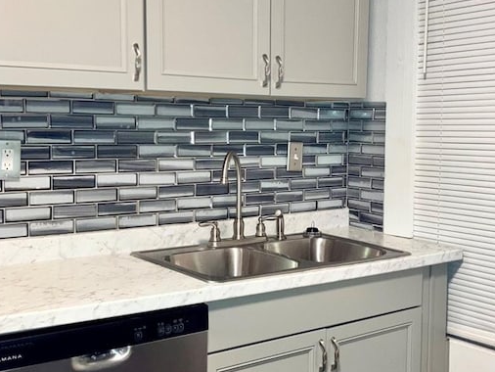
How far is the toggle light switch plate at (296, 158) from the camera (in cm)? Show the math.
Edge pixels: (295, 141), (294, 172)
True span: about 12.8 cm
Span in pixels = sqrt((295 - 294)^2 + (172 - 141)^2) = 31 px
Focal length: about 690 px
Distance from the camera = focal length * true span / span in pixels = 690 * 12.8 / 31 = 284.9 cm
